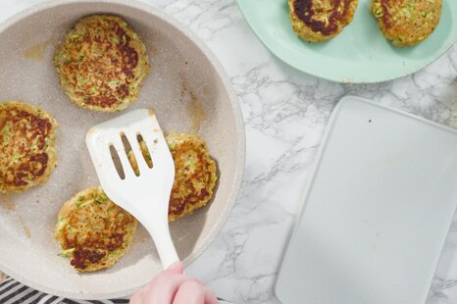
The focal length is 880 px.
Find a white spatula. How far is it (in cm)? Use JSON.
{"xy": [129, 183], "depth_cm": 77.8}
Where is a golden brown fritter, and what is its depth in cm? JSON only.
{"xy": [101, 63], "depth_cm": 79.6}
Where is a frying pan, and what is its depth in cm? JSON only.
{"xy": [35, 80], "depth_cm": 81.7}
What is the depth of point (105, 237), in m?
0.802
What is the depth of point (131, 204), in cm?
77.4
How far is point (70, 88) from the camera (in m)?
0.805
